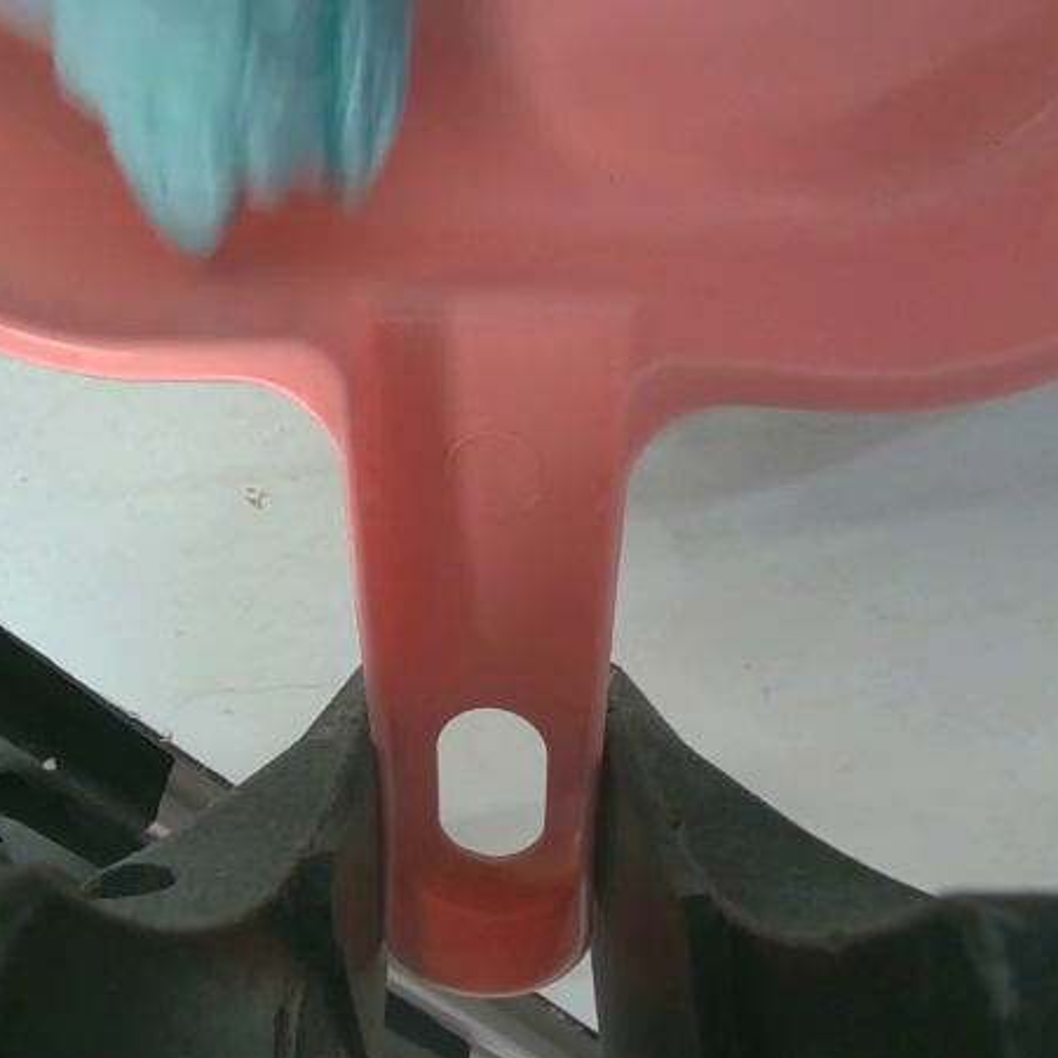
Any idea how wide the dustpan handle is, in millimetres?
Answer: 26 millimeters.
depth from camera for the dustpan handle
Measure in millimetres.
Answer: 95 millimeters.
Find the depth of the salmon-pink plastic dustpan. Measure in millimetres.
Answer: 109 millimeters.
